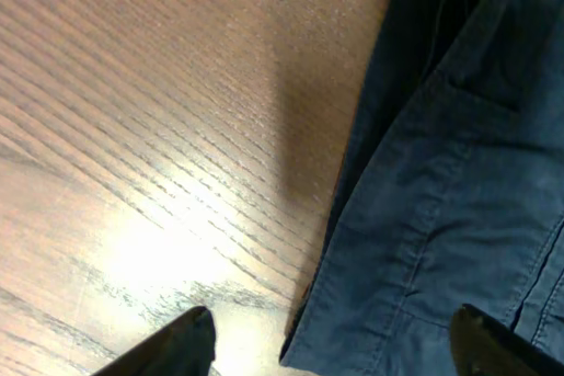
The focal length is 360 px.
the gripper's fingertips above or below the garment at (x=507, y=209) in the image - below
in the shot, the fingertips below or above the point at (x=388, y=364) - above
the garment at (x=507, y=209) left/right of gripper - right
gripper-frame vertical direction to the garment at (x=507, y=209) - down
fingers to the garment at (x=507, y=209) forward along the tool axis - 4.1 inches
